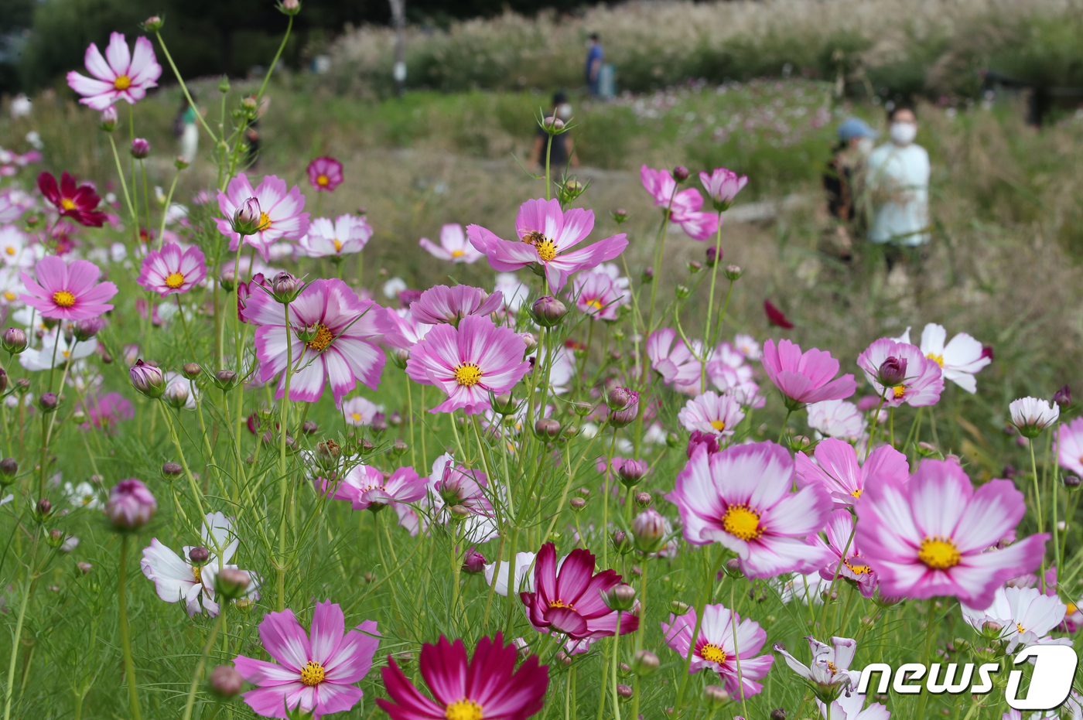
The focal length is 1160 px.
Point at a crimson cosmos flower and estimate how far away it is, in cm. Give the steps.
Position in the image: (73, 199)
Endpoints: (38, 175), (104, 222)
Span in the image = √((104 − 38)² + (222 − 175)²) = 81 px
True span ≈ 6.4 cm
Distance from the camera = focal length × true span ÷ span in the image = 1160 × 6.4 ÷ 81 = 91.7 cm
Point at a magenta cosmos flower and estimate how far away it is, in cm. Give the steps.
Position in the image: (944, 535)
Endpoints: (859, 522), (1043, 548)
Span in the image = √((1043 − 859)² + (548 − 522)²) = 186 px
True span ≈ 7.5 cm
Distance from the camera = focal length × true span ÷ span in the image = 1160 × 7.5 ÷ 186 = 46.8 cm
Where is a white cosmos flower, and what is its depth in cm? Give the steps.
Position in the image: (193, 576)
Endpoints: (154, 585), (236, 550)
Span in the image = √((236 − 154)² + (585 − 550)²) = 89 px
True span ≈ 4.8 cm
Distance from the camera = focal length × true span ÷ span in the image = 1160 × 4.8 ÷ 89 = 62.6 cm
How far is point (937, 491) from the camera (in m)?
0.478
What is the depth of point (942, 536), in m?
0.477
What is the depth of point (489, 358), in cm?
58.2
